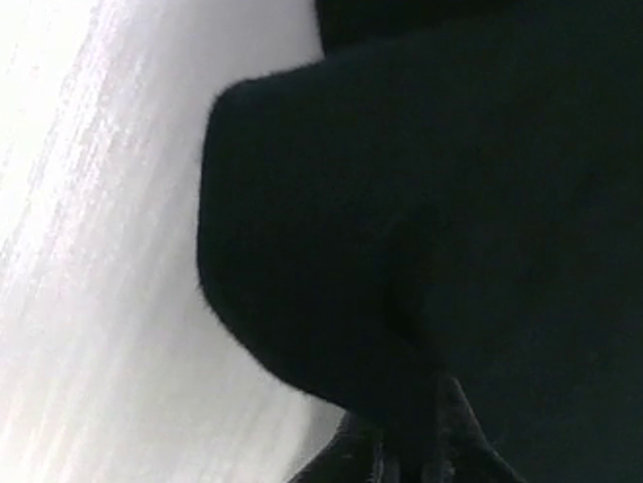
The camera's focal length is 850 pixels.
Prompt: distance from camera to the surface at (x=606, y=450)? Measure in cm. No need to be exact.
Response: about 19 centimetres

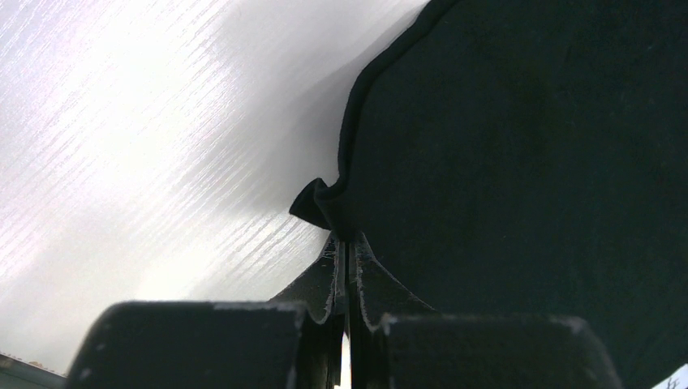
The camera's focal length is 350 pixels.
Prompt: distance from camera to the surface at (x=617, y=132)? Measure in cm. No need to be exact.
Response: about 20 centimetres

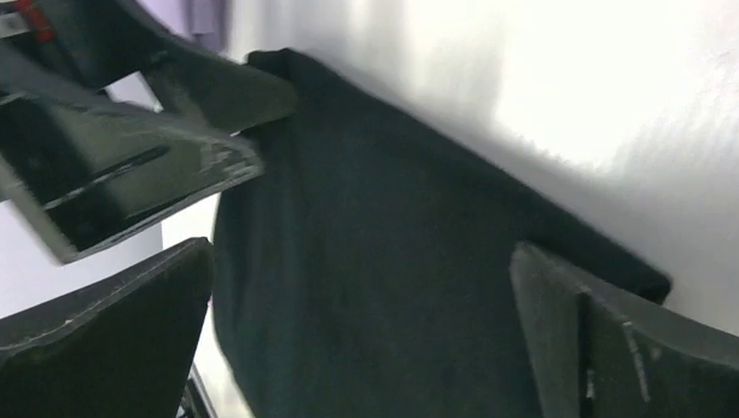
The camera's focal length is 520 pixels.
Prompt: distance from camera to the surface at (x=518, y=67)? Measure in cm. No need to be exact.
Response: about 16 centimetres

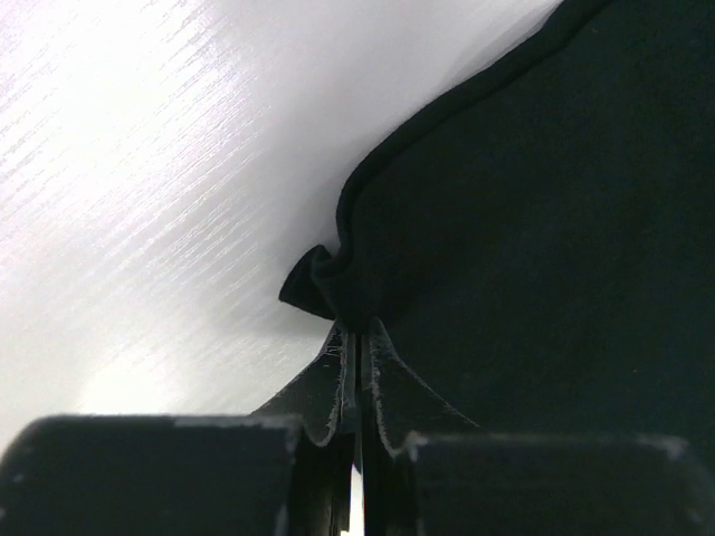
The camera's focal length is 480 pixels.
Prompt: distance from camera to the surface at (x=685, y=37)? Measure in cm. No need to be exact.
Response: about 13 centimetres

